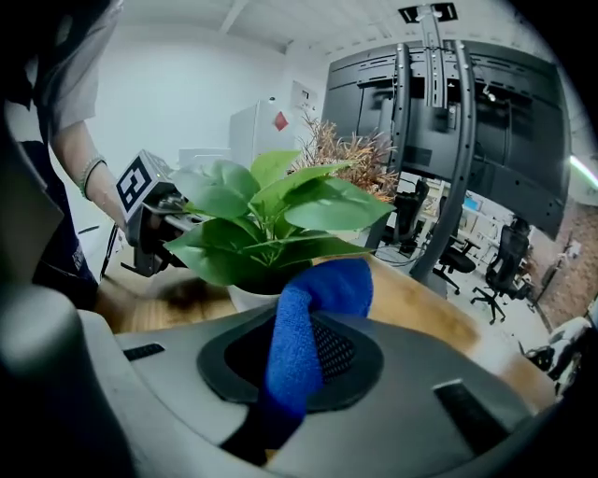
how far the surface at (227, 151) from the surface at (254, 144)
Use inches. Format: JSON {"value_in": 18.4}
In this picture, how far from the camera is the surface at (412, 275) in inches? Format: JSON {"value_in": 14.6}
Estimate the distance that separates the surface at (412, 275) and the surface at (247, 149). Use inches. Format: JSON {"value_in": 57.0}
